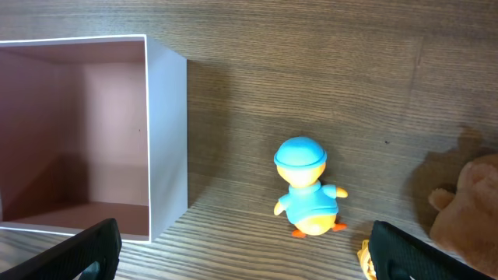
<question>How far does the arm still need to advance before the fingertips are even with the brown plush toy at 464,230? [mm] No need to be exact.</question>
<answer>approx. 100 millimetres</answer>
<question>Relative to the hand, does the brown plush toy at 464,230 fall on the left or right?</question>
<answer>right</answer>
